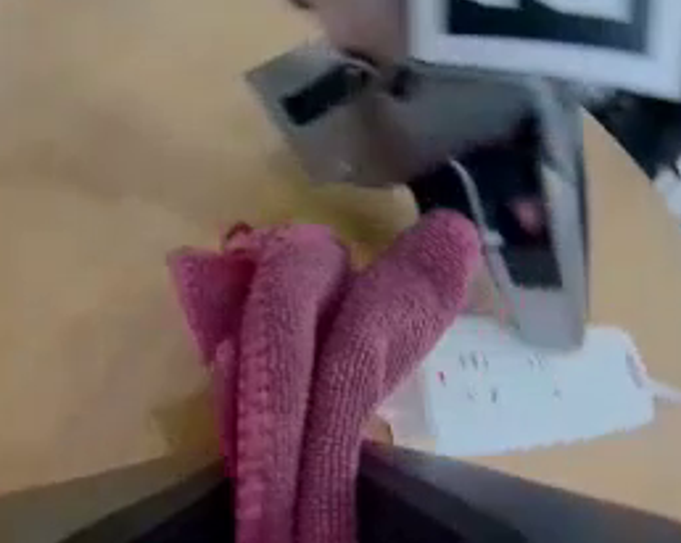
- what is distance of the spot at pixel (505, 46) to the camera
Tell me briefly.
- Roughly 3.5 in.
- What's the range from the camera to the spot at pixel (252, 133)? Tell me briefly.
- About 9.1 in from the camera.
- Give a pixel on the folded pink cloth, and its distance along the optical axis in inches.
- (304, 338), 3.6 in
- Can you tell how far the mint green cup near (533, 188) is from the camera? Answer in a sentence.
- The camera can't see the mint green cup from here.
